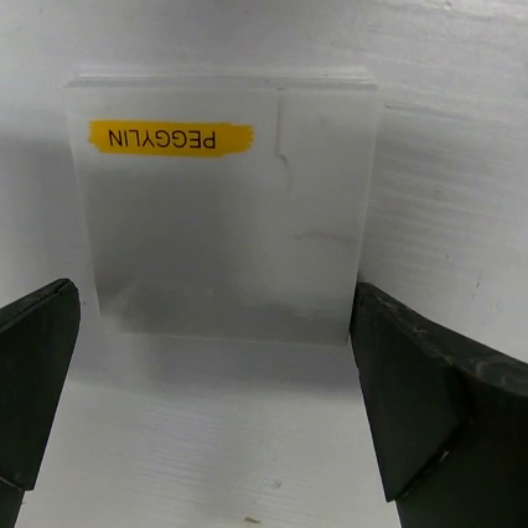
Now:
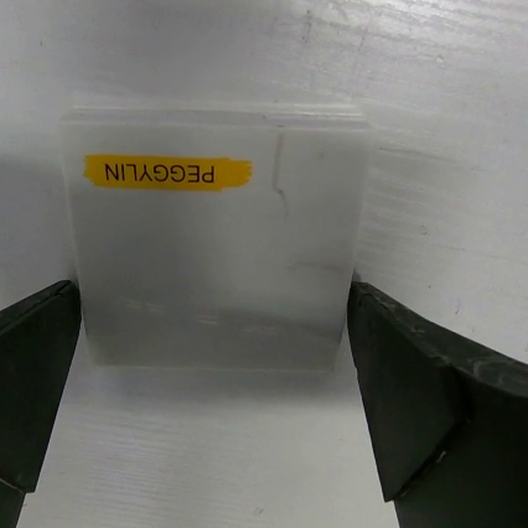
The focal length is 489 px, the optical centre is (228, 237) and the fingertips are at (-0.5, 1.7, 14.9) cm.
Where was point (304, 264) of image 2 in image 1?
[309, 234]
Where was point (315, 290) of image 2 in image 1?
[322, 261]
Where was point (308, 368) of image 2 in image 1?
[317, 338]
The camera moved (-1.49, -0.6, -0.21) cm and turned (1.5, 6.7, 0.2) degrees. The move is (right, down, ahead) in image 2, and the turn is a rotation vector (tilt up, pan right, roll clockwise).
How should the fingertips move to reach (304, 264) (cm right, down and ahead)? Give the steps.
Same point in image 1: (309, 234)
Lens distortion: small
Without the rotation = (309, 234) rotated by (-1.5, -6.7, -0.2) degrees = (251, 247)
Parallax in x = 251 - 304 = -53 px
Pixels from centre = 251 - 228 = 23 px
Depth = (focal length × move right - pixels from centre × move ahead) / parallax = (489 × (-1.49) - 23 × (-0.21)) / (-53) = (-728.61 - (-4.83)) / (-53) = -723.78 / (-53) = 13.7 cm
Right of the camera = (x - centre x) × depth / focal length = (304 - 228) × 13.7 / 489 = 2.1 cm
Down from the camera = (y - centre y) × depth / focal length = (264 - 237) × 13.7 / 489 = 0.8 cm
Offset = (right, down, depth) - fingertips = (2.1, 0.8, 13.7) - (-0.5, 1.7, 14.9) = (2.6, -0.9, -1.2) cm
If I closed now, would that point be between the fingertips? maybe
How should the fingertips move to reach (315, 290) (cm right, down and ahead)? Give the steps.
Same point in image 1: (322, 261)
Lens distortion: small
Without the rotation = (322, 261) rotated by (-1.5, -6.7, -0.2) degrees = (264, 273)
Parallax in x = 264 - 315 = -51 px
Pixels from centre = 264 - 228 = 36 px
Depth = (focal length × move right - pixels from centre × move ahead) / parallax = (489 × (-1.49) - 36 × (-0.21)) / (-51) = (-728.61 - (-7.56)) / (-51) = -721.05 / (-51) = 14.1 cm
Right of the camera = (x - centre x) × depth / focal length = (315 - 228) × 14.1 / 489 = 2.5 cm
Down from the camera = (y - centre y) × depth / focal length = (290 - 237) × 14.1 / 489 = 1.5 cm
Offset = (right, down, depth) - fingertips = (2.5, 1.5, 14.1) - (-0.5, 1.7, 14.9) = (3.0, -0.2, -0.8) cm
If I closed now, would that point be between the fingertips? maybe
